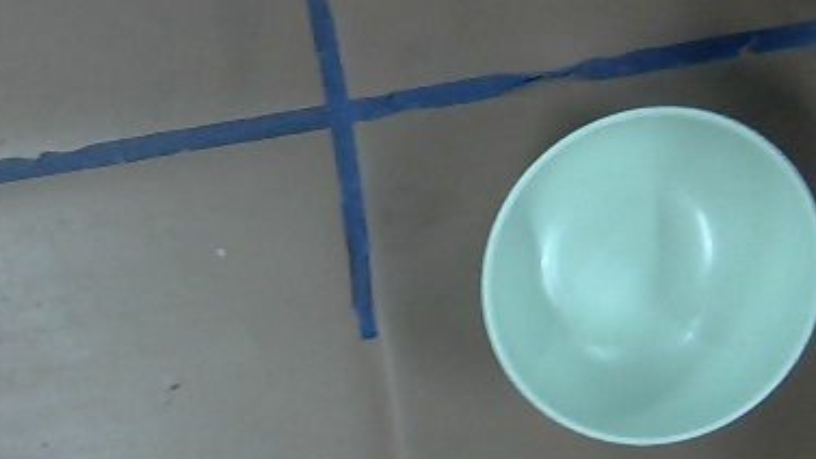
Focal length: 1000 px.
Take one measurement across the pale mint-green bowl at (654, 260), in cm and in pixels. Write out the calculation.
Real size ≈ 13.7 cm
Edge pixels: (530, 400), (778, 152)
Apparent size = sqrt((778 - 530)^2 + (400 - 152)^2) = 351 px
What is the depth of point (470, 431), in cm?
46.6
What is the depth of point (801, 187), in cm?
38.8
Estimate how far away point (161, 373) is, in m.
0.46
